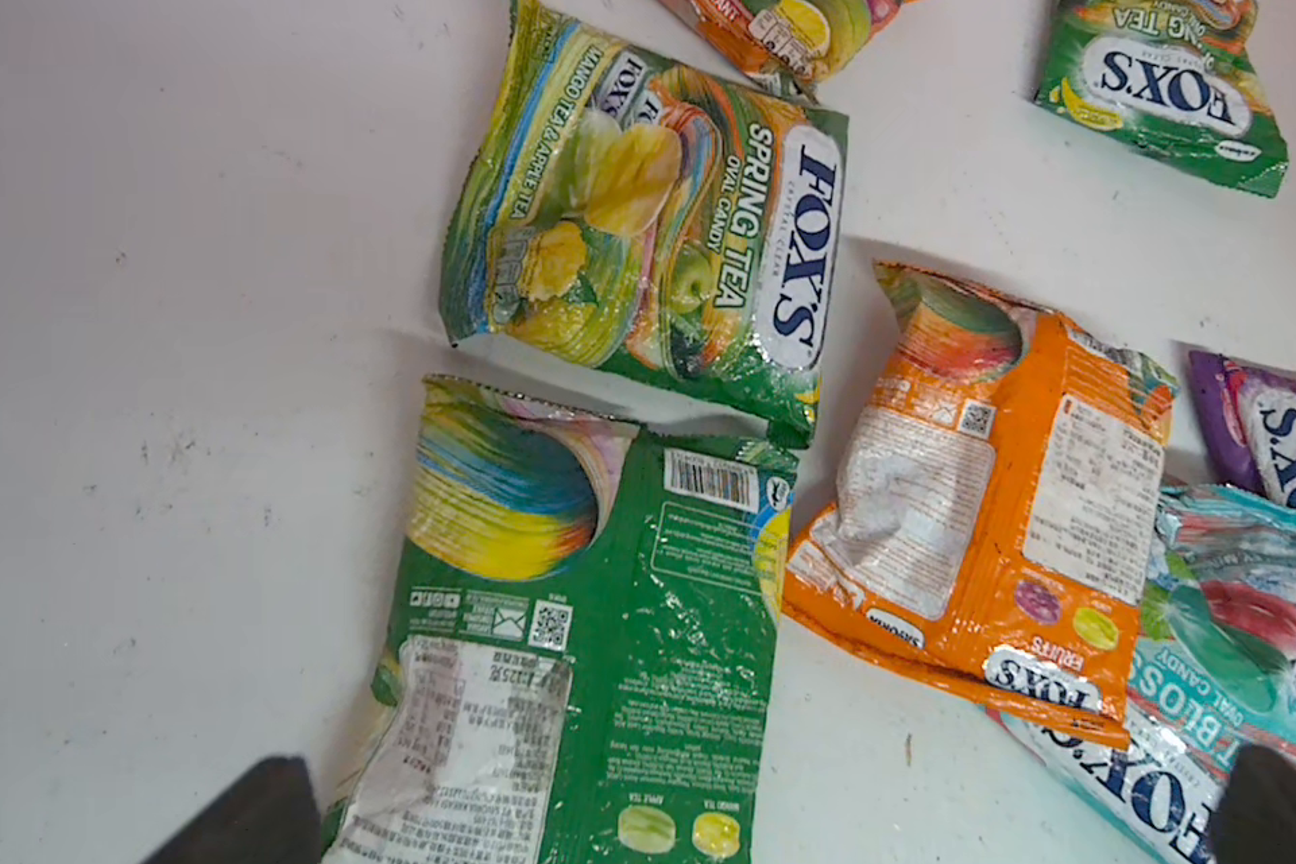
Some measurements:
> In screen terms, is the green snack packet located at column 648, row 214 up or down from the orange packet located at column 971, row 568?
up
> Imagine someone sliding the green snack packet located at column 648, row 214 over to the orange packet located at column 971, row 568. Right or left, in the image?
right
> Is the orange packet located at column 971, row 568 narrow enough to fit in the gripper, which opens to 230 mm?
yes
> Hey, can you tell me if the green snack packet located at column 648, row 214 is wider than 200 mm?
no
